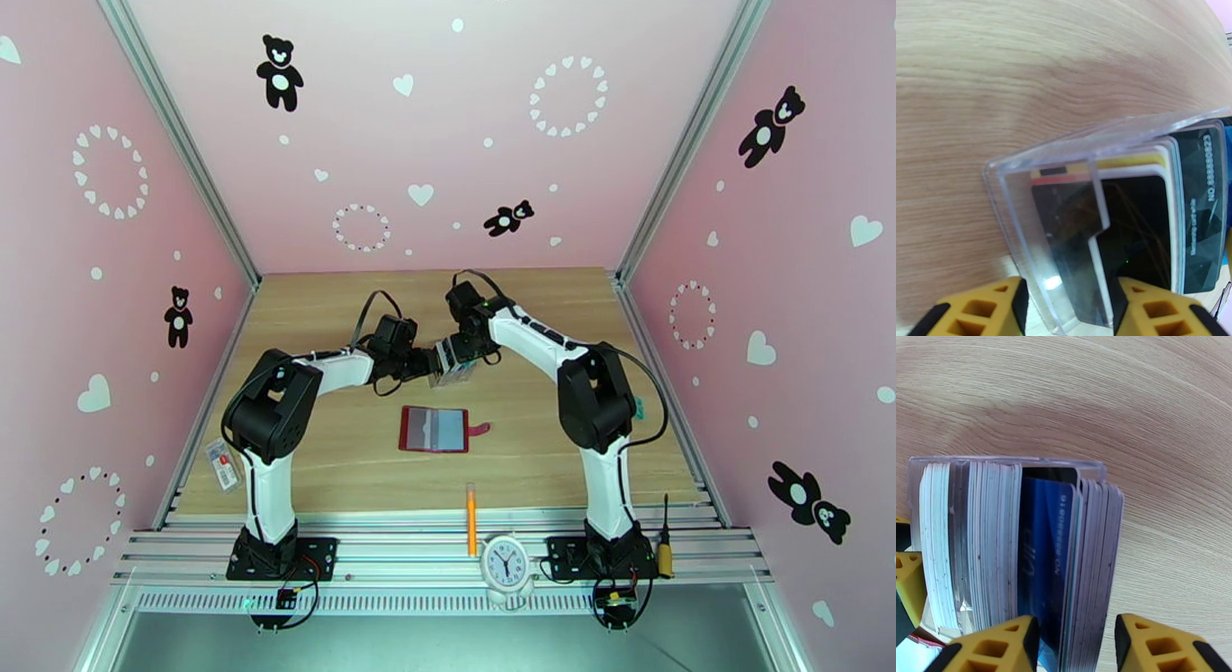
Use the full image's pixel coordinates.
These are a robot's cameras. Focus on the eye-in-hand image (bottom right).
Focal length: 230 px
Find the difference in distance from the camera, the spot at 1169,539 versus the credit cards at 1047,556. ~7 centimeters
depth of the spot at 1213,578 ~16 centimeters
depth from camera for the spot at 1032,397 ~14 centimeters
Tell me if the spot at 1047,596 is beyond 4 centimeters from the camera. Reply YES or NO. YES
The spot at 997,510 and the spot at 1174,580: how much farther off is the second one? ~7 centimeters
